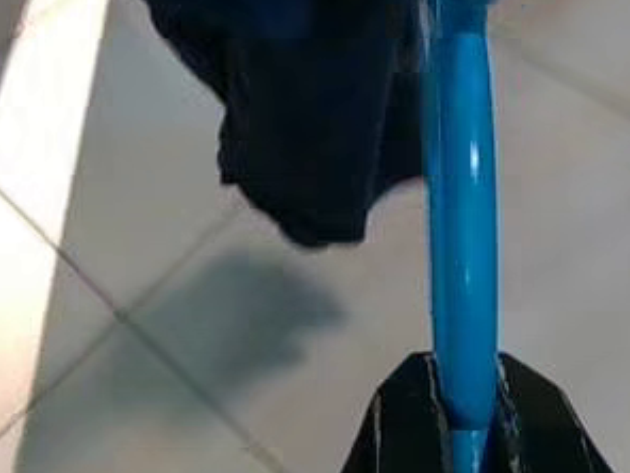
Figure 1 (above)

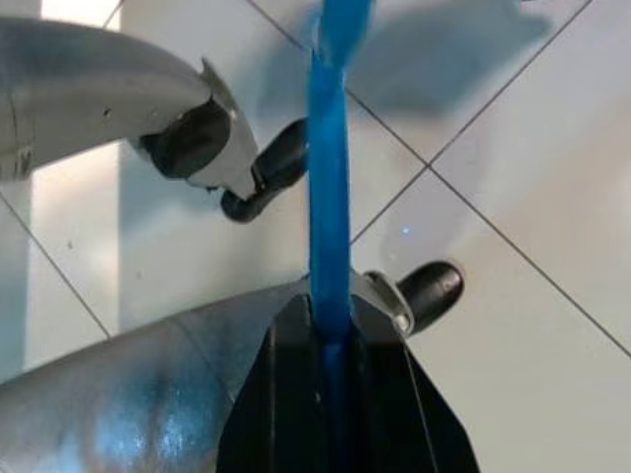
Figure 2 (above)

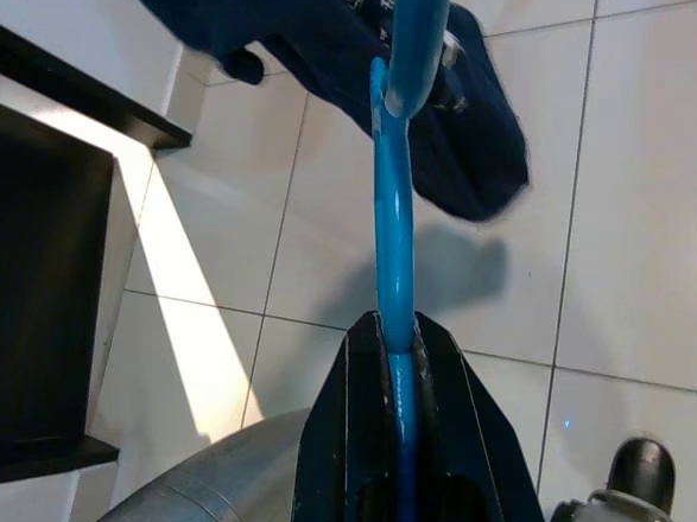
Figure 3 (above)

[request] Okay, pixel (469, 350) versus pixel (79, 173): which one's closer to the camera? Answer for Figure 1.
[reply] Pixel (469, 350)
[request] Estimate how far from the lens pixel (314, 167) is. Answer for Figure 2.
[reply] 0.092 m
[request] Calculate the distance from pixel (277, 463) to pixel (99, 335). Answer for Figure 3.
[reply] 1.031 m
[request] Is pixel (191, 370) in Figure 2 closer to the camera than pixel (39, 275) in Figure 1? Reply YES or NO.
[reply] YES
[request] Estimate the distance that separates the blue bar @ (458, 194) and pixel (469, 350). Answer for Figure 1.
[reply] 0.016 m
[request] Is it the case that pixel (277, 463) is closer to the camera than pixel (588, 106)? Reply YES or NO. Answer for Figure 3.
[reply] YES
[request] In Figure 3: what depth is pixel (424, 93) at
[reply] 0.083 m
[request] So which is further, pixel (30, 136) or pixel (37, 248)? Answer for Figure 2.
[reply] Pixel (37, 248)
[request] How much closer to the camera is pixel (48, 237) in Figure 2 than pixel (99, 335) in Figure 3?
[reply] 0.198 m
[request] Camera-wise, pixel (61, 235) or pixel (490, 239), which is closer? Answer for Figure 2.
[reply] Pixel (490, 239)
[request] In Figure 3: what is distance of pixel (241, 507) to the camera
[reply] 0.300 m
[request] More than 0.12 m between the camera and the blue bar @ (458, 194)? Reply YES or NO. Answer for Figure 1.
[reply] NO
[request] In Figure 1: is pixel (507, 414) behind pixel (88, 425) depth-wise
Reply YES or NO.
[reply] NO
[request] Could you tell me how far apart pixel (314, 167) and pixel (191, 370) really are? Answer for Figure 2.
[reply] 0.165 m
